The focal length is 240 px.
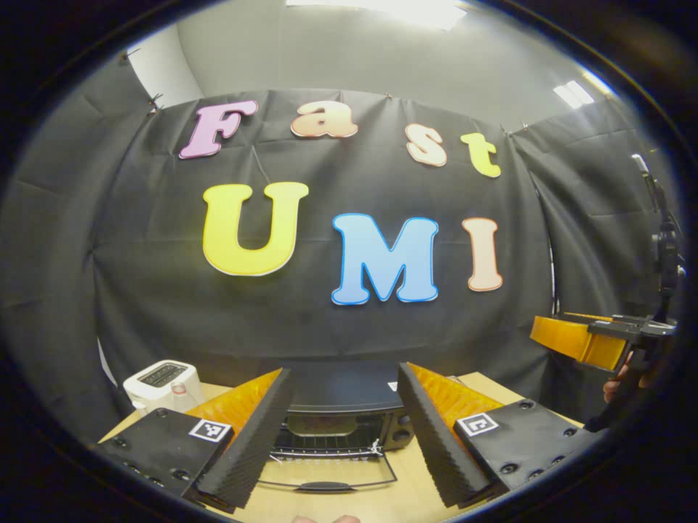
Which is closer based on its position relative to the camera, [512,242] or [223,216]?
[223,216]

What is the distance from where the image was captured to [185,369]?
0.47 m

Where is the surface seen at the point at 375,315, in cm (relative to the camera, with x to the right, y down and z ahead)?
(8.6, 19.6, 72.2)

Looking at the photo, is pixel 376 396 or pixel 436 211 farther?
pixel 436 211

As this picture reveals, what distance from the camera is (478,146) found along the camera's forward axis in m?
0.89

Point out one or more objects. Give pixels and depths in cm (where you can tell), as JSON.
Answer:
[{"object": "worktop", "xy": [337, 502]}, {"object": "white toaster", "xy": [162, 380], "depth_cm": 36.6}, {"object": "oven", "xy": [341, 411], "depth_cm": 33.0}]

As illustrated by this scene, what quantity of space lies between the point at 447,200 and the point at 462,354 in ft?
2.25

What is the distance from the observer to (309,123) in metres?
0.79

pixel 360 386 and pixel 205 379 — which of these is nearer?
pixel 360 386

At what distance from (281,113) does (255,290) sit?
2.674ft

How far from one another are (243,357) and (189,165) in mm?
824

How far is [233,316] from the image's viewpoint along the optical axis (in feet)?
2.09

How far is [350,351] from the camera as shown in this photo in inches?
27.60

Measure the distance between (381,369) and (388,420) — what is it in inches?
7.11

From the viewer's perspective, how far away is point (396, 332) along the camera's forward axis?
0.73m

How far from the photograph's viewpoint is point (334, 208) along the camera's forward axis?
0.75m

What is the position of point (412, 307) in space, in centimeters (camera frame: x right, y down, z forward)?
(21.3, 17.4, 74.1)

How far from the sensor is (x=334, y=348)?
69.4 centimetres
